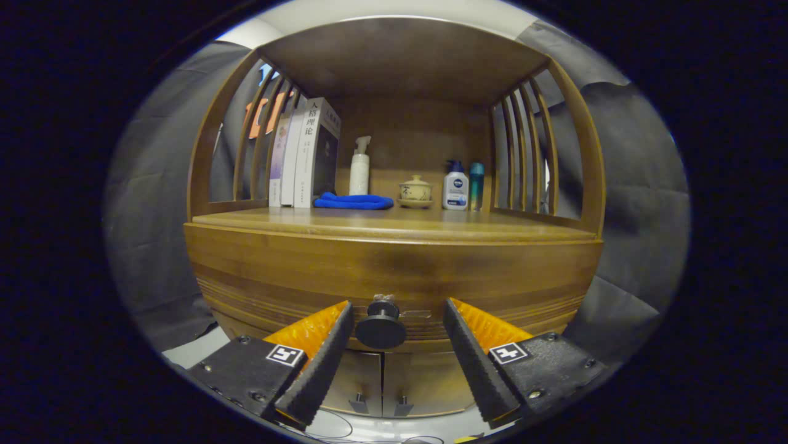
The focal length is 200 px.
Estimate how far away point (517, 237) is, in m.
0.158
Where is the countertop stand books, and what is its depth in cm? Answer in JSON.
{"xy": [305, 154], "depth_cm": 33.8}
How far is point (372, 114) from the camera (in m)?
0.477
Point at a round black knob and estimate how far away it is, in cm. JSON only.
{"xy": [381, 328], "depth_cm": 11.3}
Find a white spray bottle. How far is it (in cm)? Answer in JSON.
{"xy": [359, 168], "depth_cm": 46.0}
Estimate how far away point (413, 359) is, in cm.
16.0
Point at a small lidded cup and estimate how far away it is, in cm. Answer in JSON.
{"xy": [415, 190], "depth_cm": 43.0}
